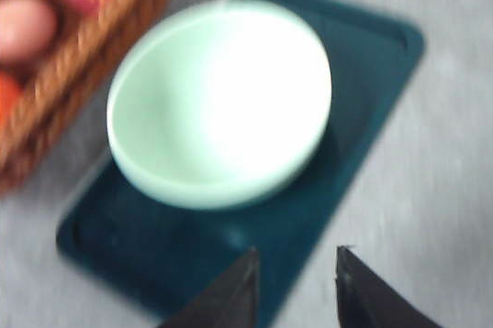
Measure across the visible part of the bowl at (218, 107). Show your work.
Actual span ≈ 12.8 cm
Opposite edges: (107, 103), (330, 103)
Span in the image = 330 − 107 = 223 px
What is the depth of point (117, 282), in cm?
26.3
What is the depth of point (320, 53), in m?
0.24
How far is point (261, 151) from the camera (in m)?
0.28
